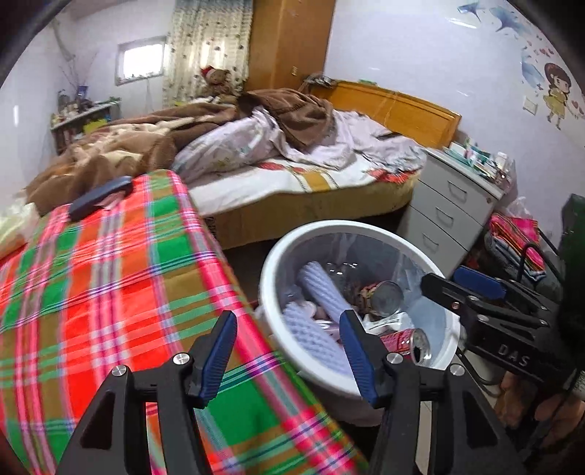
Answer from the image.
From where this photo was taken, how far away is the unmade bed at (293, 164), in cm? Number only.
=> 77.4
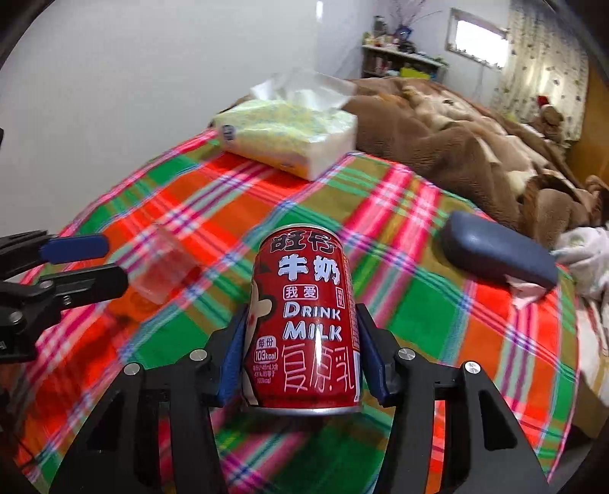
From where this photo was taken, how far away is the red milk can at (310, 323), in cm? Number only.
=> 8.2
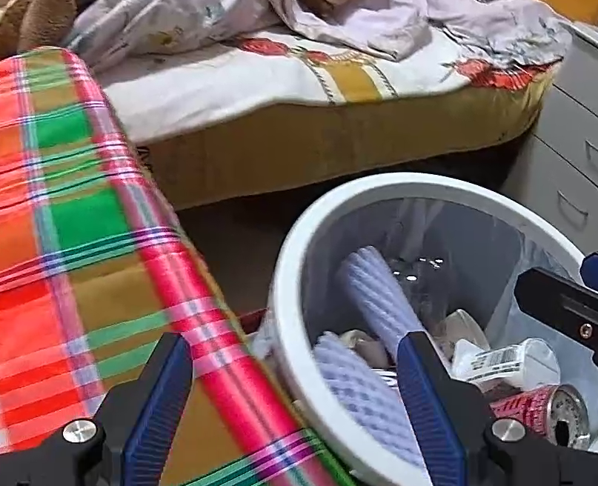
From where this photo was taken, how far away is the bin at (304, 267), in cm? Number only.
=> 25.2
